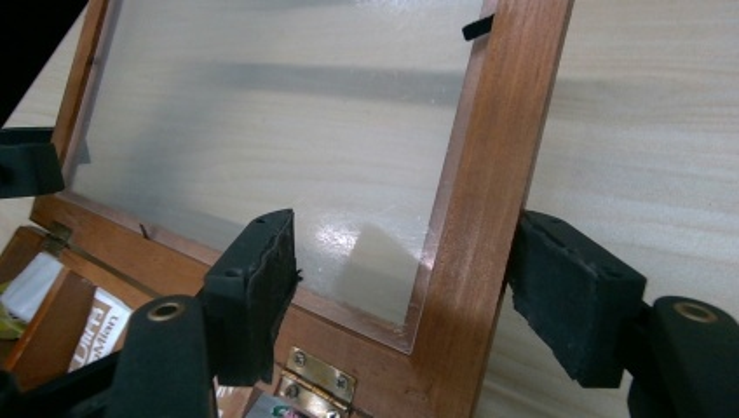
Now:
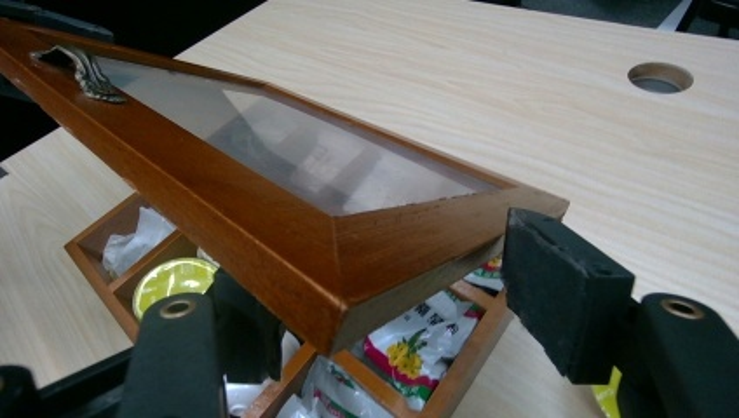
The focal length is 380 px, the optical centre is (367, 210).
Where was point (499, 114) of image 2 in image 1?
[371, 116]
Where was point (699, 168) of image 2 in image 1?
[730, 130]
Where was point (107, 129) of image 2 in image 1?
moved
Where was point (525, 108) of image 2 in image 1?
[408, 92]
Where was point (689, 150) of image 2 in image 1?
[701, 95]
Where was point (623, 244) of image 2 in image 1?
hidden
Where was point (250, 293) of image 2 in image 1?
on the gripper
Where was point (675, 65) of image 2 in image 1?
out of view
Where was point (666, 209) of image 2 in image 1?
[682, 249]
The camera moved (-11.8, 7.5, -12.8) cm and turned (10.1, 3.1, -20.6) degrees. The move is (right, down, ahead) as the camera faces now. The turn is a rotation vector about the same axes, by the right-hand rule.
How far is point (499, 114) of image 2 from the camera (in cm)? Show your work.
Same point in image 1: (371, 116)
Lens distortion: small
Corrected for the turn = (371, 116) rotated by (-10.1, -3.1, 20.6) degrees = (371, 187)
Shift in x = 371 - 499 = -128 px
Pixels from centre = 371 - 367 = 4 px
Depth = (focal length * move right - pixels from centre * move ahead) / shift = (380 * (-11.8) - 4 * (-12.8)) / (-128) = (-4484 - (-51.2)) / (-128) = -4432.8 / (-128) = 34.6 cm
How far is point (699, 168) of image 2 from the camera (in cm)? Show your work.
Same point in image 1: (730, 130)
Lens distortion: small
Corrected for the turn = (730, 130) rotated by (-10.1, -3.1, 20.6) degrees = (689, 322)
Shift in y = 322 - 168 = 154 px
Pixels from centre = 322 - 210 = 112 px
Depth = (focal length * move down - pixels from centre * move ahead) / shift = (380 * 7.5 - 112 * (-12.8)) / 154 = (2850 - (-1433.6)) / 154 = 4283.6 / 154 = 27.8 cm
